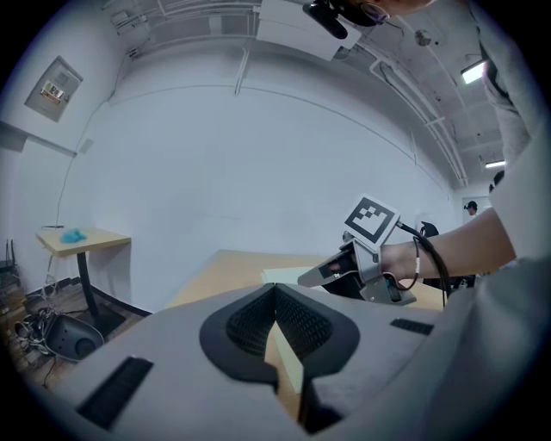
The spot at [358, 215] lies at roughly 7 in from the camera.
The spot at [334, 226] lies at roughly 40 in from the camera.
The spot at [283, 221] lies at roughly 37 in from the camera.
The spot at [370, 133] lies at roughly 44 in from the camera.
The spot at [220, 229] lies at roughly 33 in from the camera.
